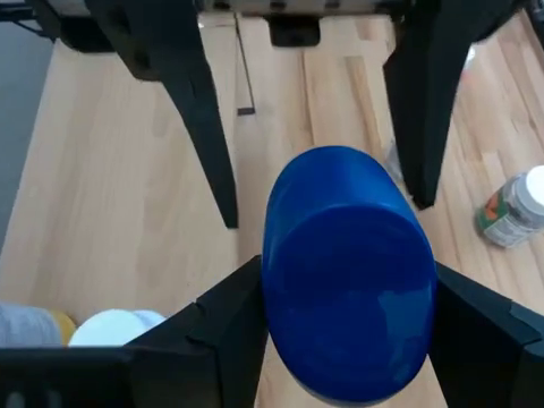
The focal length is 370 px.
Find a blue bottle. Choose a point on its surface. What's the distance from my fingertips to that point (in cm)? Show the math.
Where the fingertips would meet: at (347, 268), depth ~ 10.9 cm
Blue bottle: at (350, 278), depth ~ 7.9 cm
Forward = object depth - fingertip depth = 7.9 - 10.9 = -3.0 cm
Right of the fingertips ~ -0.2 cm
Down from the fingertips ~ -0.3 cm
Total distance = sqrt(forward**2 + right**2 + down**2) = sqrt((-3.0)**2 + (-0.2)**2 + (-0.3)**2) = 3.0 cm
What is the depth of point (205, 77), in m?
0.112
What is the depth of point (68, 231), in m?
0.312
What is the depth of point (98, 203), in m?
0.323
